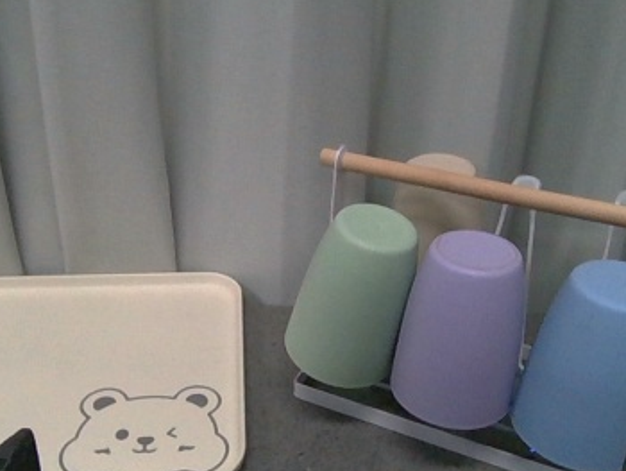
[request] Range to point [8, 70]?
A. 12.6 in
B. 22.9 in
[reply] B
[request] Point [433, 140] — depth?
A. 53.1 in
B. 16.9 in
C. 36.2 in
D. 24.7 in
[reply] D
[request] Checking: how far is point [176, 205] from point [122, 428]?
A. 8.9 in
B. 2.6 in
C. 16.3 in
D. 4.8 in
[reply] A
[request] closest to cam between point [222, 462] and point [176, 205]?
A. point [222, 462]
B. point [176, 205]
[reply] A
